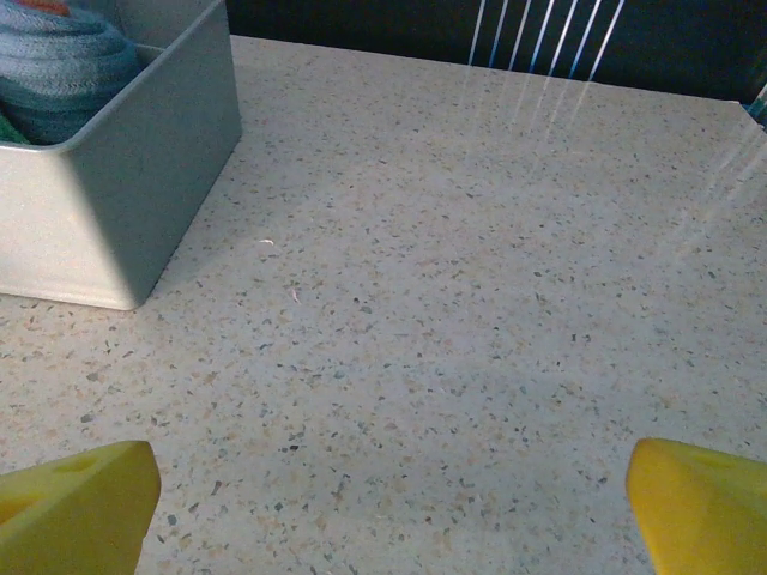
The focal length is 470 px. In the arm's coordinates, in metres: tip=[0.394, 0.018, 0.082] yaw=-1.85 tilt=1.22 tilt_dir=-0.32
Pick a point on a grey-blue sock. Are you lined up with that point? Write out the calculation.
Grey-blue sock: at (54, 66)
Spot straight below the gripper: (366, 561)
Gap right in the picture ≈ -0.115 m
Gap up in the picture ≈ 0.123 m
Picture right, in the arm's axes = (cos(yaw), sin(yaw)) = (cos(-1.85), sin(-1.85)) = (-0.276, -0.961)
Picture up, in the arm's axes = (-sin(yaw), cos(yaw)) = (0.961, -0.276)
Move = gap right × picture right + gap up × picture up = -0.115 × (-0.276, -0.961) + 0.123 × (0.961, -0.276) = (0.150, 0.077) m
Goal = tip + move = (0.394, 0.018) + (0.150, 0.077) = (0.544, 0.095) m
Length of the move = √(0.150² + 0.077²) = 0.169 m
Lined up (within 0.02 m)? 0.169 ≥ 0.02, so no
